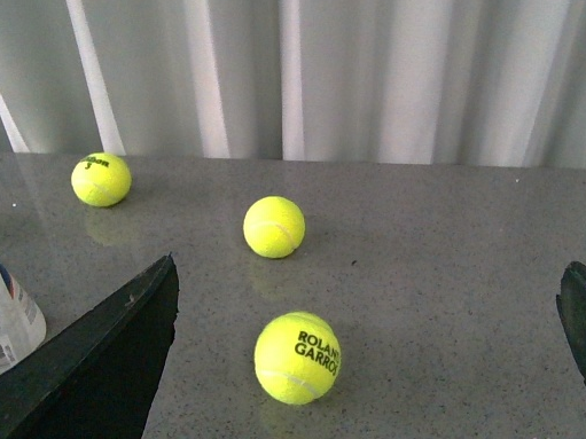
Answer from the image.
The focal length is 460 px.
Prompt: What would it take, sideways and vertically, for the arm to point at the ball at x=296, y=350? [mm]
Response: Left 29 mm, then down 212 mm.

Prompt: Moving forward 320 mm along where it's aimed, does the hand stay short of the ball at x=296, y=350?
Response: No.

